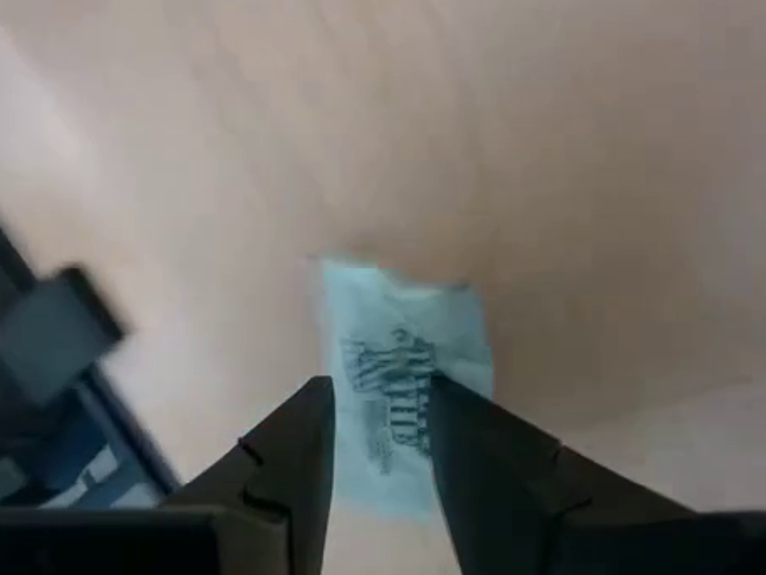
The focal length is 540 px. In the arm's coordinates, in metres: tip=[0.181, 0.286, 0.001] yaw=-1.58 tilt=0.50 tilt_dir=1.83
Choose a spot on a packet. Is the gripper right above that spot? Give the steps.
Packet: pixel (399, 336)
Spot straight below the gripper: (388, 383)
Error right in the picture ≈ 0.002 m
Error up in the picture ≈ 0.011 m
Picture right, in the arm's axes = (cos(yaw), sin(yaw)) = (cos(-1.58), sin(-1.58)) = (-0.009, -1.000)
Picture up, in the arm's axes = (-sin(yaw), cos(yaw)) = (1.000, -0.009)
Move = error right × picture right + error up × picture up = 0.002 × (-0.009, -1.000) + 0.011 × (1.000, -0.009) = (0.011, -0.002) m
Target = tip + move = (0.181, 0.286) + (0.011, -0.002) = (0.192, 0.284) m
Length of the move = √(0.011² + (-0.002)²) = 0.011 m
Lined up (within 0.02 m)? 0.011 < 0.02, so yes
